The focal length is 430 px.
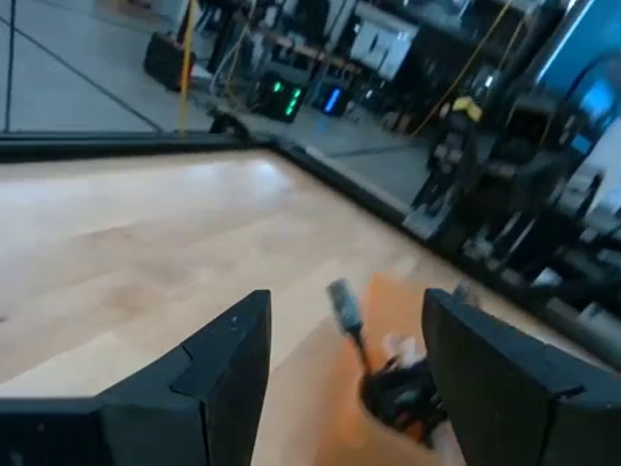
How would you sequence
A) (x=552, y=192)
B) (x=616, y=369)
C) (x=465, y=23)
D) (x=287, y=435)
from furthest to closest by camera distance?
(x=465, y=23) → (x=616, y=369) → (x=552, y=192) → (x=287, y=435)

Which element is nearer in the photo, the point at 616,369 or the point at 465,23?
the point at 616,369

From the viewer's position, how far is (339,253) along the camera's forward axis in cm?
54.8

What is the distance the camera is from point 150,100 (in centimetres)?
333.0

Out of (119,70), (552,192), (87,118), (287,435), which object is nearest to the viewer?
(287,435)

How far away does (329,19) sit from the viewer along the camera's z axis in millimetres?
4912

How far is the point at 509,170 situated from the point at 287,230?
0.883 ft

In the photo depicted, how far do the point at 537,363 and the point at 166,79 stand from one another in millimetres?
4273

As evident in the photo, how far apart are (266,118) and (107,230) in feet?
14.27

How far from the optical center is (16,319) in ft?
0.80

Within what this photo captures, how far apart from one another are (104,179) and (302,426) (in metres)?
0.31

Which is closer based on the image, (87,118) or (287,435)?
(287,435)

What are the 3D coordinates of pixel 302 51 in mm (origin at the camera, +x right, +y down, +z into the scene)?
(-90, -1968, 4705)

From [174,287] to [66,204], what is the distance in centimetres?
12.4

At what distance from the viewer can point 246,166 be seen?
655 mm

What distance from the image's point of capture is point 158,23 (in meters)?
5.23

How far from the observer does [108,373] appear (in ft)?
0.80

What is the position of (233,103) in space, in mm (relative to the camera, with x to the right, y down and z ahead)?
(-760, -1266, 4236)

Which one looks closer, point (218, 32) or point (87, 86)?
point (87, 86)

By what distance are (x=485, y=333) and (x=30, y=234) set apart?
0.33m

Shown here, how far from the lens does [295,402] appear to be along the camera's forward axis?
295 mm

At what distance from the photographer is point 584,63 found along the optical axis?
977 millimetres

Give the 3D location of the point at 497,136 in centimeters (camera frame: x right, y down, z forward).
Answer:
(22.2, -11.4, 51.7)
